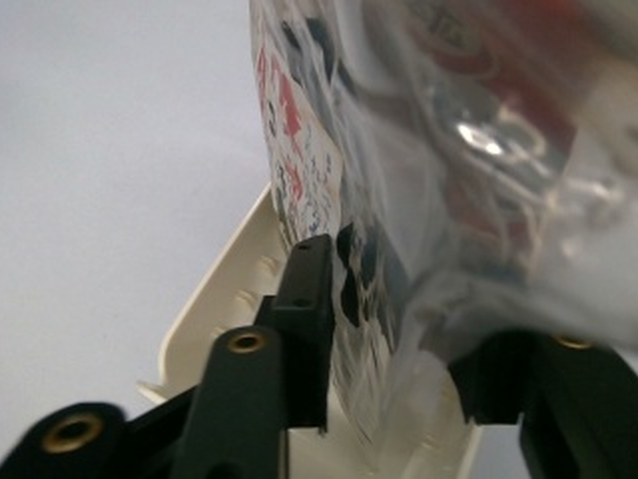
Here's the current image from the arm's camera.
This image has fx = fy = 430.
When point (599, 374) and point (62, 354) are compared by distance to the camera, the closer is point (599, 374).
Point (64, 370) sits 27.0 cm from the camera.
The camera sees point (204, 76) at a depth of 37.7 cm.
The camera is separated from point (258, 248) by 25.8 cm.
Relative to the camera, point (16, 126) sits at a depth of 36.8 cm.
In the real scene, point (56, 22) and point (64, 370) are separated by 33.8 cm, point to point.
Point (258, 248) and point (16, 126) are 25.6 cm apart.
Point (56, 22) is at a depth of 42.6 cm.
